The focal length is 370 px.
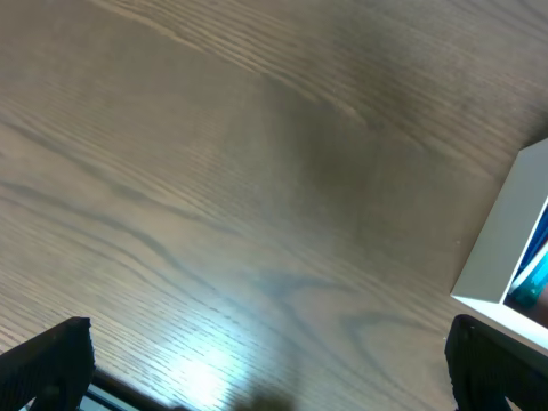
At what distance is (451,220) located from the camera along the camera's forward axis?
42.2 cm

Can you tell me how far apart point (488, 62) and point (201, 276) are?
0.425m

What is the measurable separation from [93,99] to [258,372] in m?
0.372

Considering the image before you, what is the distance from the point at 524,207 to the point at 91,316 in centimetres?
46.1

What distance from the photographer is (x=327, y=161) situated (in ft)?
1.415

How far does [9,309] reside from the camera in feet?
1.324

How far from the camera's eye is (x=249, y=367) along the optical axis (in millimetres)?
396

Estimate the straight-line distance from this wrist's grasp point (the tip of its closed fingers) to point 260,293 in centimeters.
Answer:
32.0

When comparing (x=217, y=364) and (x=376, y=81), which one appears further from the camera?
(x=376, y=81)

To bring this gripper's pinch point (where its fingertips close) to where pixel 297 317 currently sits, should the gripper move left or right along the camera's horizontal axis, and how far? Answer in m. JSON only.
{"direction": "right", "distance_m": 0.029}

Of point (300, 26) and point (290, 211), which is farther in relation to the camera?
point (300, 26)

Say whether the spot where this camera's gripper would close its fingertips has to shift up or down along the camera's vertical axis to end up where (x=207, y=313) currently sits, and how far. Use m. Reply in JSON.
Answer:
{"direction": "down", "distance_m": 0.085}

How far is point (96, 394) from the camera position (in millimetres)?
385

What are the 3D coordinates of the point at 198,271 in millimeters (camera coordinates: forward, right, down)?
(411, -85, 73)

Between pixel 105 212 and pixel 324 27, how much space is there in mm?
345

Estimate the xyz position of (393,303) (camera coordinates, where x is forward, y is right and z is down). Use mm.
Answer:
(408, 130, 106)

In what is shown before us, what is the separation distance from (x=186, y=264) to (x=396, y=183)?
25.5 cm

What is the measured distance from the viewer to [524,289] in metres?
0.400

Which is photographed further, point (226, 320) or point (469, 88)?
point (469, 88)

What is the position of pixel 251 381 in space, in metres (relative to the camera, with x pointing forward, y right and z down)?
(0.394, -0.024, 0.189)

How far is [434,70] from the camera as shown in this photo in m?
0.450

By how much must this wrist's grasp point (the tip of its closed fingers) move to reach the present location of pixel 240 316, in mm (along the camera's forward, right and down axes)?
(309, -33, 88)

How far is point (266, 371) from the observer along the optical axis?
39.6cm

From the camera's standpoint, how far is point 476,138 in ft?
1.433

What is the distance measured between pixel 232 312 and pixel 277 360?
71mm
